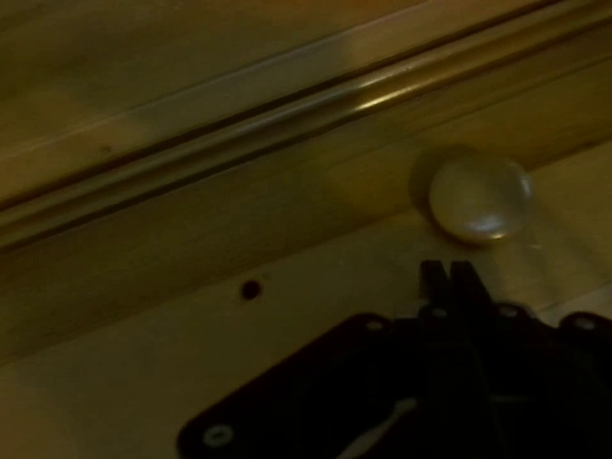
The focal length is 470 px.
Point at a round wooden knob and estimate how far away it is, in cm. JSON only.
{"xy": [480, 193], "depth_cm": 21.9}
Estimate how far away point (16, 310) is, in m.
0.23
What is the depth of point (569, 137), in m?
0.24
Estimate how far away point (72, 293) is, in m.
0.23
